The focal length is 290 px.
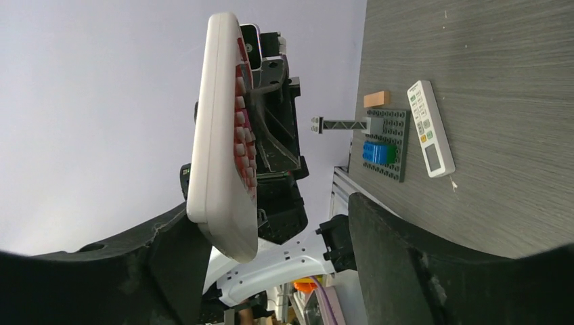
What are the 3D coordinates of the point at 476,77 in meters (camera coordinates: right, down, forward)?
(0.241, -0.110, 0.372)

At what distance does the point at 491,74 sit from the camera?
1.157 feet

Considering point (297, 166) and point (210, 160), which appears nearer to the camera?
point (210, 160)

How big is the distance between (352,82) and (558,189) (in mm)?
509

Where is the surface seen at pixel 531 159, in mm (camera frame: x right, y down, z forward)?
(261, -4, 312)

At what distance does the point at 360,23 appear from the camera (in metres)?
0.65

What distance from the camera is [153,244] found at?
7.9cm

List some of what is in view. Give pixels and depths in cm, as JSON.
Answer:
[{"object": "tan block", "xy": [376, 98], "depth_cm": 57.6}, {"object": "dark studded plate", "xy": [395, 133], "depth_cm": 52.3}]

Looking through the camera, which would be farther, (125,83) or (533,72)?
(125,83)

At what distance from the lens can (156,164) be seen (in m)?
0.69

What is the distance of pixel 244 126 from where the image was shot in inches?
5.45

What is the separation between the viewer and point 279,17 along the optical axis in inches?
25.36

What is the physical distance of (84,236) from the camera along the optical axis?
70.1 centimetres

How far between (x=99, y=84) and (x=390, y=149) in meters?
0.60

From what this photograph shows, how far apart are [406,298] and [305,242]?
0.42 metres

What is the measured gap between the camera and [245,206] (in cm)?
12.0

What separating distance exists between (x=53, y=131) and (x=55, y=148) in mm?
39

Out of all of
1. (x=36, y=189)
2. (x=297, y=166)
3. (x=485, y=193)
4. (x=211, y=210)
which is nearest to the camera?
(x=211, y=210)
